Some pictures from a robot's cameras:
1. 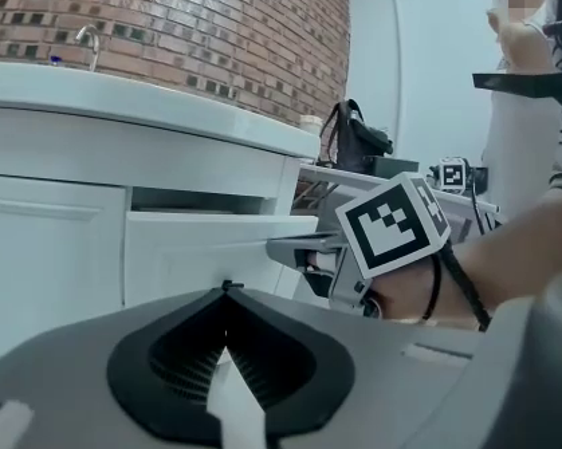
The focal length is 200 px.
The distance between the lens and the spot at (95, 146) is 0.176 meters.
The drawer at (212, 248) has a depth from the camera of 0.234 meters.
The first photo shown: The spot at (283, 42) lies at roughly 0.788 meters from the camera.
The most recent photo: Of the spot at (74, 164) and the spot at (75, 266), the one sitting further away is the spot at (75, 266).
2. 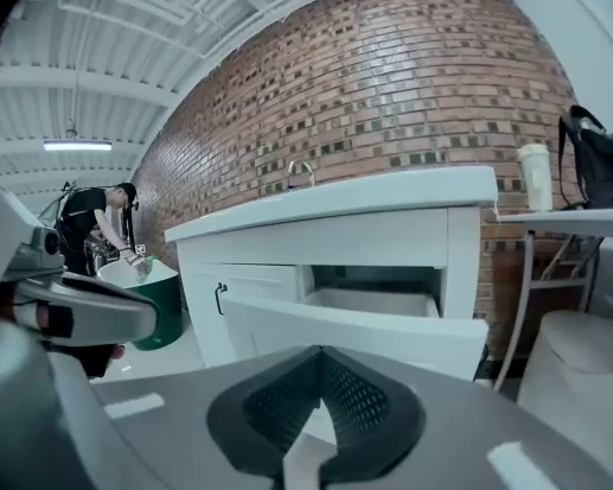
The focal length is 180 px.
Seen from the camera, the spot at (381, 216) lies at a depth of 0.269 meters.
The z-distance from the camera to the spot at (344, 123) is 0.745 meters.
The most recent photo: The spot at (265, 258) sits 0.421 meters from the camera.
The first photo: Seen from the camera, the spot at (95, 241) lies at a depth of 0.221 meters.
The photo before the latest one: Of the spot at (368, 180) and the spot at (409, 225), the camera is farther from the spot at (368, 180).
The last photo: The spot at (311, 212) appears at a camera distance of 0.304 meters.
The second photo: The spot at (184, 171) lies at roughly 1.530 meters from the camera.
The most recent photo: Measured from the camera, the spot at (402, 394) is 0.051 meters away.
